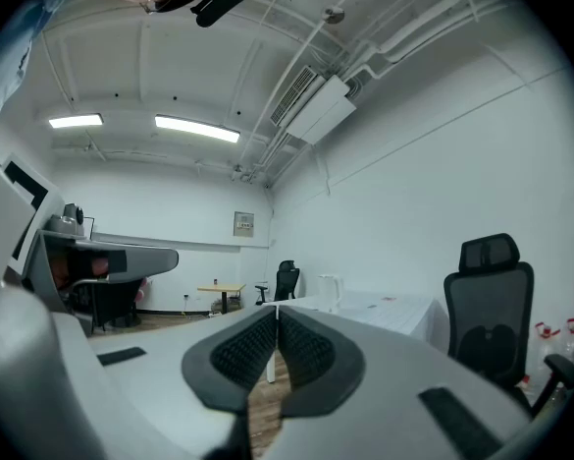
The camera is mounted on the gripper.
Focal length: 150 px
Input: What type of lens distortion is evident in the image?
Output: Wide-angle fisheye distortion
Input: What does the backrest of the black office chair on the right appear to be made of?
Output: The backrest appears to be made of mesh fabric.
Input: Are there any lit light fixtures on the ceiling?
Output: Yes, there are.
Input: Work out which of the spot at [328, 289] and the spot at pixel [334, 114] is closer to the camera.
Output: Pretty sure it's the spot at [328, 289].
